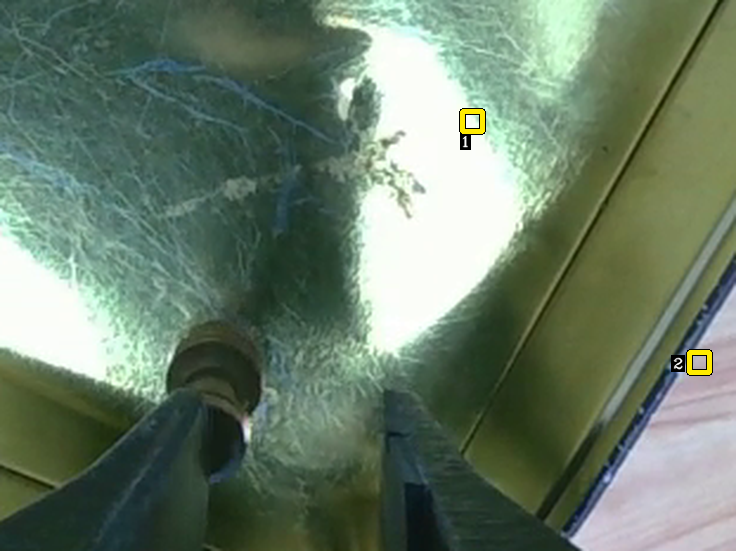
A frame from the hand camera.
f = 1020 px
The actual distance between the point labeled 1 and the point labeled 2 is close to 65 mm.
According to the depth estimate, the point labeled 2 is 196 mm from the camera.
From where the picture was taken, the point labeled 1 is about 176 mm away.
